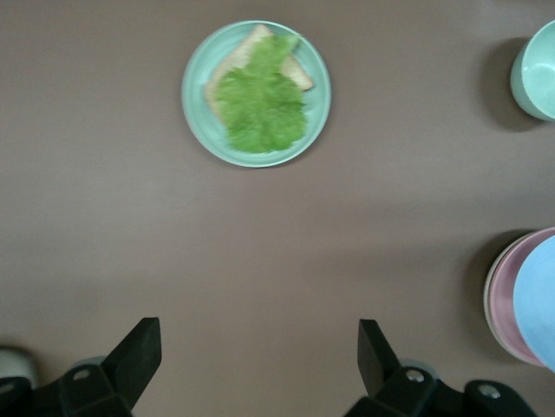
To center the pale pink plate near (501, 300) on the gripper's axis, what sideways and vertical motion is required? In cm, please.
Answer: The in-plane displacement from the gripper axis to the pale pink plate near (501, 300) amounts to 30.8 centimetres right and 8.1 centimetres down.
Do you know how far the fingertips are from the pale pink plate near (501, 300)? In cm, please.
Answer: The distance from the fingertips to the pale pink plate near (501, 300) is 42.3 centimetres.
